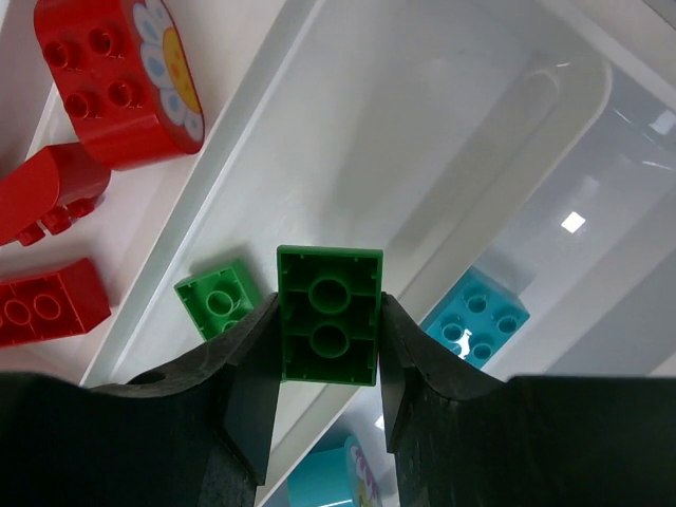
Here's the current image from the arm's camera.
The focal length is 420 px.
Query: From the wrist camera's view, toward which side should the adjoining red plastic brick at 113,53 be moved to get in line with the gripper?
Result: right
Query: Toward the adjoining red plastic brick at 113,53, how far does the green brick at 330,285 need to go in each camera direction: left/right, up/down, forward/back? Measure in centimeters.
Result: 7.0 to the left, 7.5 up, 0.3 back
